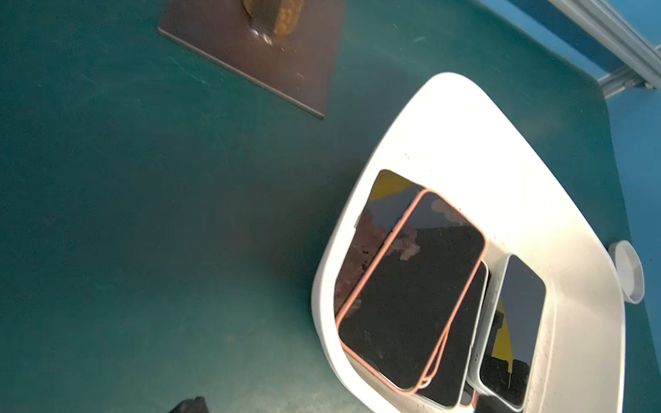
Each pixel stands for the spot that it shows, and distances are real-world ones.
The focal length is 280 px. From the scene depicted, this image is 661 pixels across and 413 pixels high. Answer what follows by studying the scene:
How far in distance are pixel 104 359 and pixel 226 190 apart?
0.127 m

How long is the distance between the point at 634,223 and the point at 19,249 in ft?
2.909

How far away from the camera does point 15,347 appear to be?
15.4 centimetres

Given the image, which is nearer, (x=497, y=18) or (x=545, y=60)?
(x=497, y=18)

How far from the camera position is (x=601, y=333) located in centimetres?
31.1

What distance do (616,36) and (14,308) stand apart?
789 millimetres

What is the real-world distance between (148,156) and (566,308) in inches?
19.65

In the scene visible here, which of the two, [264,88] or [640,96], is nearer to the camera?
[264,88]

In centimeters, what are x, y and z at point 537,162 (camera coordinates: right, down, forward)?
(21.0, -4.1, 28.1)

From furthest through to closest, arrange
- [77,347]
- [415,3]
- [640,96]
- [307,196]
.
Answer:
[640,96], [415,3], [307,196], [77,347]

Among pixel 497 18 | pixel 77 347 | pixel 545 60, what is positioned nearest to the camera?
pixel 77 347

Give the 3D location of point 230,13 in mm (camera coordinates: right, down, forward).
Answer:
(-84, -152, 263)

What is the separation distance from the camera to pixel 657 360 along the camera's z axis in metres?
0.471

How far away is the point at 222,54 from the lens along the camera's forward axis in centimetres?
25.1

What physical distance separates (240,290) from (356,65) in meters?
0.246

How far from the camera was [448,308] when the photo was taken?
22.2 centimetres

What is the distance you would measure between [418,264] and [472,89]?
0.498 feet

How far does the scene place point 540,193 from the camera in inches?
11.81

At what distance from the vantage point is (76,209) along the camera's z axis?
0.184 meters

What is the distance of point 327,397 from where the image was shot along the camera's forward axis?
212mm

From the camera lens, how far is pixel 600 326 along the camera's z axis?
1.040ft

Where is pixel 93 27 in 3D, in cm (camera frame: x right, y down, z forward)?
(-16.4, -11.5, 21.8)

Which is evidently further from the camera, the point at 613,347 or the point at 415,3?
the point at 415,3
